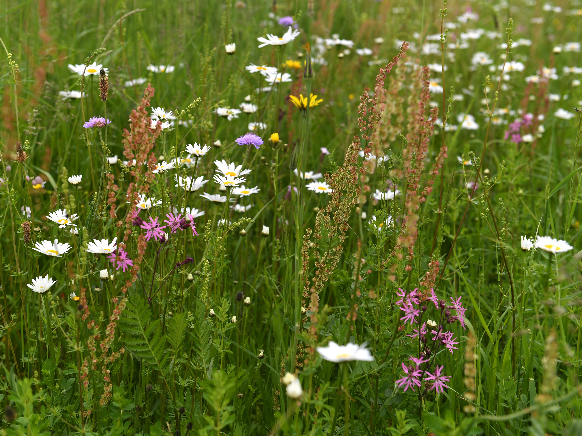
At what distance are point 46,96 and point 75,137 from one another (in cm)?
30

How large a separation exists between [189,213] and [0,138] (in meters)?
1.36

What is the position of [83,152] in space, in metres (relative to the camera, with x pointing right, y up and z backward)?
(-1.37, 0.43, -3.25)

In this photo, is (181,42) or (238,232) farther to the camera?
(181,42)

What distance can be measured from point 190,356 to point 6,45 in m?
2.54

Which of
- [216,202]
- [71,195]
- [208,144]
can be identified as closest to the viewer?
[71,195]

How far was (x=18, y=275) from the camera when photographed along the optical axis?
188 cm

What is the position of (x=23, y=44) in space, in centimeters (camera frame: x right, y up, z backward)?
(-205, 133, -378)

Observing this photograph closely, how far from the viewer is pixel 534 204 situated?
315 centimetres

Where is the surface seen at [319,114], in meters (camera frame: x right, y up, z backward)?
(0.22, 0.79, -3.73)

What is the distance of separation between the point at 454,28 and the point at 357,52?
1718 mm

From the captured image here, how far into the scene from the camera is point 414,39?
17.6ft

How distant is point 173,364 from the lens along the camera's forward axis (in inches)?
62.6

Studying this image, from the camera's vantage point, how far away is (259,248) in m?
2.59

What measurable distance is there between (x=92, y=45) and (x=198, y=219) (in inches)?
89.0

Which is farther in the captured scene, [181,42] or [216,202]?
[181,42]

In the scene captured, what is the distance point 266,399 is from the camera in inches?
71.1

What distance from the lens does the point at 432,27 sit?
6117 mm

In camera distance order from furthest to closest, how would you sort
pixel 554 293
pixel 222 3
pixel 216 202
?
1. pixel 222 3
2. pixel 216 202
3. pixel 554 293

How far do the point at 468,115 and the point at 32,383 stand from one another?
14.1 feet

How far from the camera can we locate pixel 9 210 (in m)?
2.13

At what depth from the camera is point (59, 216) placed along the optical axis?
6.45 ft

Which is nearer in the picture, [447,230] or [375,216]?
[375,216]
